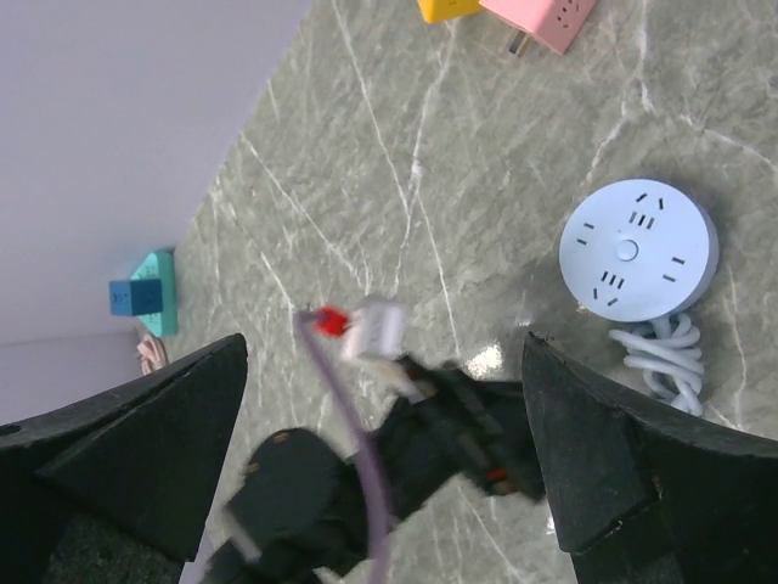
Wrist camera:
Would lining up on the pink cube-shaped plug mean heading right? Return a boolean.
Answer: True
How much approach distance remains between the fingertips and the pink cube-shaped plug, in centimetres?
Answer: Around 29.2 centimetres to go.
